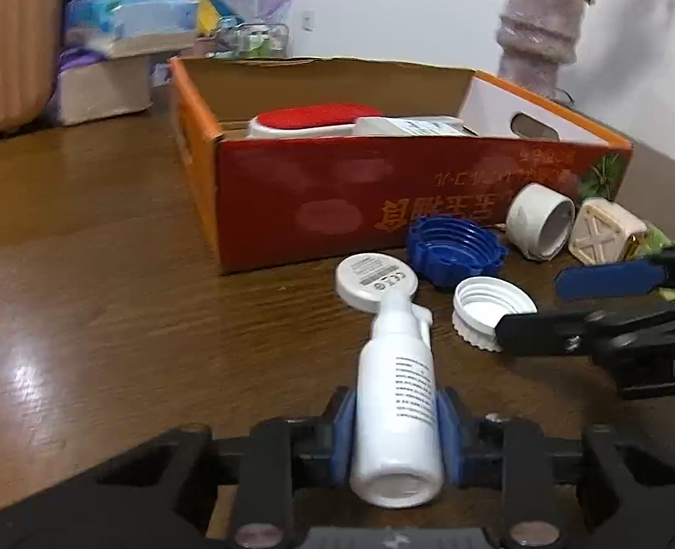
the spot at pixel (465, 173) z distance from camera: 25.8 centimeters
camera proximity the spot at pixel (281, 505) vs the white spray bottle: The spot at pixel (281, 505)
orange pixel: No orange in view
